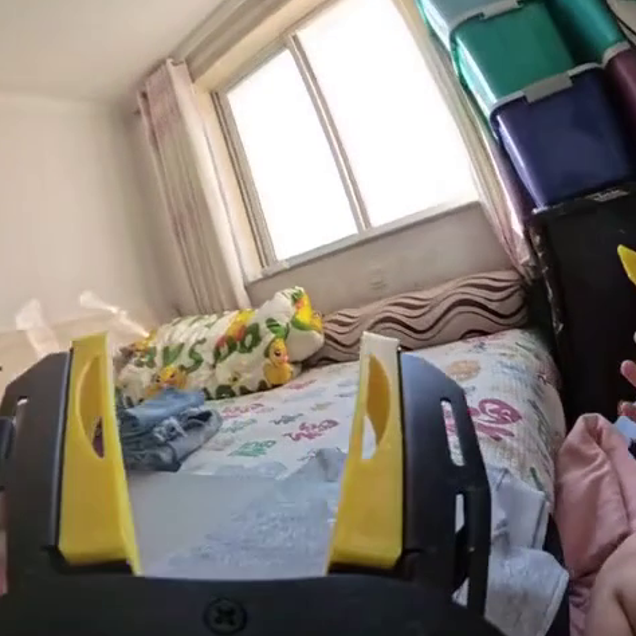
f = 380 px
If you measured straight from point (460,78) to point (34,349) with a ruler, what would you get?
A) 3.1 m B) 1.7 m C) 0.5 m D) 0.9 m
A
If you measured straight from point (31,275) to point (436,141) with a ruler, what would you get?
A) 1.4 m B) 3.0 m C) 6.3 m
B
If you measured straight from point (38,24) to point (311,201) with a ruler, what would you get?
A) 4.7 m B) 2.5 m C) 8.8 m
B
